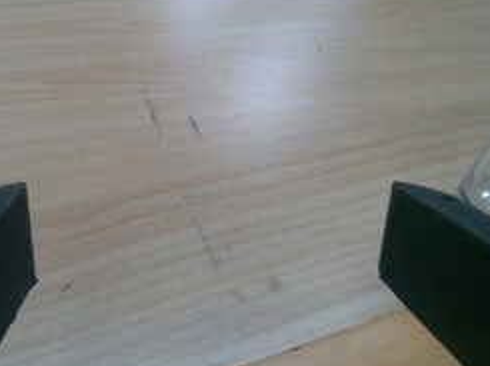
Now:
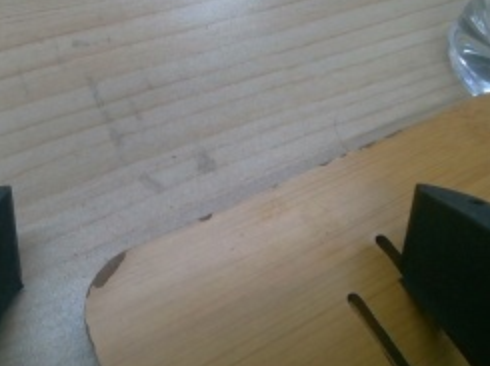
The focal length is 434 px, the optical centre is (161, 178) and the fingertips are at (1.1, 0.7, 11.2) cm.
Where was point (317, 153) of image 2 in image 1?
[351, 283]
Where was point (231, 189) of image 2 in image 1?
[292, 304]
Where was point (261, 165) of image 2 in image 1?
[312, 288]
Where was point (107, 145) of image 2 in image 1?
[208, 268]
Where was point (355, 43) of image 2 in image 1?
[379, 203]
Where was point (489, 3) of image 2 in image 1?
[477, 179]
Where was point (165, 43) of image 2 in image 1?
[245, 198]
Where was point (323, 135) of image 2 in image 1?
[355, 270]
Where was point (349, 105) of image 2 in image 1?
[374, 249]
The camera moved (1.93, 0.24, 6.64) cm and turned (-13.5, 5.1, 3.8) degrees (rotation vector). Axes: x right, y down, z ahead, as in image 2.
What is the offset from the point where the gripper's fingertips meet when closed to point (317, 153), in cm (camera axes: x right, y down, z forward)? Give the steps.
Same point in image 1: (351, 283)
Lens distortion: small, but there's too little parallax to triangulate reliably
Estimated depth ≈ 12.5 cm
Right of the camera = (x − centre x) × depth / focal length = (317 − 161) × 12.5 / 434 = 4.5 cm
Down from the camera = (y − centre y) × depth / focal length = (153 − 178) × 12.5 / 434 = -0.7 cm
From the fingertips = (right, down, depth) − fingertips = (4.5, -0.7, 12.5) − (1.1, 0.7, 11.2) = (3.4, -1.4, 1.3) cm
Would closing now pinch that exact spot? no
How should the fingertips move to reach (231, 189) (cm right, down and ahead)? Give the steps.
Same point in image 1: (292, 304)
Lens distortion: small
Corrected for the turn = (292, 304) rotated by (13.5, -5.1, -3.8) degrees = (251, 190)
Disparity in x = 251 − 231 = 20 px
Pixels from centre = 251 − 161 = 90 px
Depth = (focal length × move right − pixels from centre × move ahead) / disparity = (434 × 1.93 − 90 × 6.64) / 20 = (837.62 − 597.6) / 20 = 240.02 / 20 = 12.0 cm
Right of the camera = (x − centre x) × depth / focal length = (231 − 161) × 12.0 / 434 = 1.9 cm
Down from the camera = (y − centre y) × depth / focal length = (189 − 178) × 12.0 / 434 = 0.3 cm
From the fingertips = (right, down, depth) − fingertips = (1.9, 0.3, 12.0) − (1.1, 0.7, 11.2) = (0.8, -0.4, 0.8) cm
Would closing now pinch that exact spot? maybe
